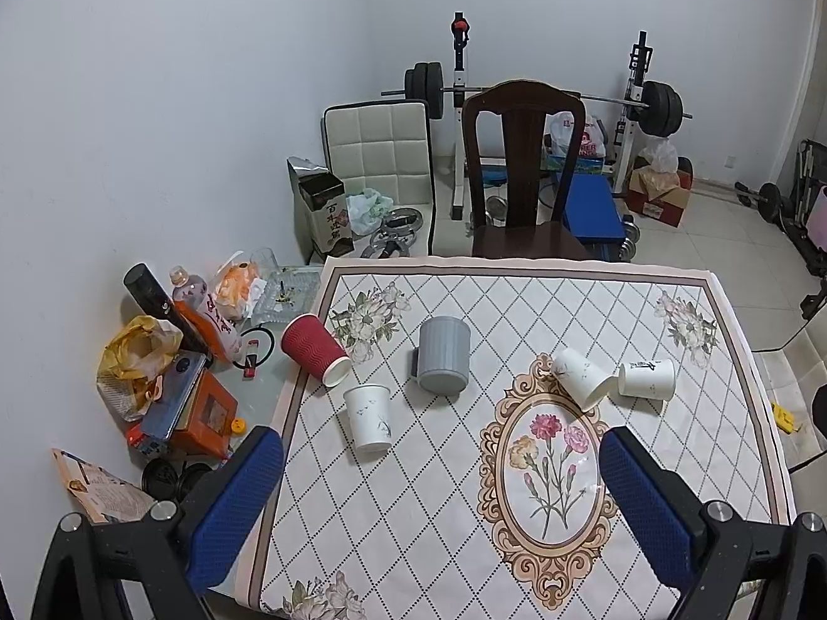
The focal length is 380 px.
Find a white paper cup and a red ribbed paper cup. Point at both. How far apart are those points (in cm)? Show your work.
White paper cup: pixel (367, 416), depth ≈ 53.4 cm
Red ribbed paper cup: pixel (314, 347), depth ≈ 60.4 cm
Gap across the image ≈ 13.7 cm
Depth gap = 60.4 - 53.4 = 7.0 cm
Distance = √(gap across the image² + depth gap²) = √(13.7² + 7.0²) = 15.4 cm
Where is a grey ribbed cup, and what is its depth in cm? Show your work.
Location: (444, 353)
Edge pixels: (437, 397), (445, 315)
Apparent size = √((445 - 437)² + (397 - 315)²) = 82 px
Real size ≈ 13.1 cm
Distance from the camera = focal length × real size / apparent size = 380 × 13.1 / 82 = 60.7 cm
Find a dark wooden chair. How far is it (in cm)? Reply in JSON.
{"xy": [524, 167], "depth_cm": 124.2}
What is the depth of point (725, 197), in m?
2.271
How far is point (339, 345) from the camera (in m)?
0.632
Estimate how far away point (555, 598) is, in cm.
39.4
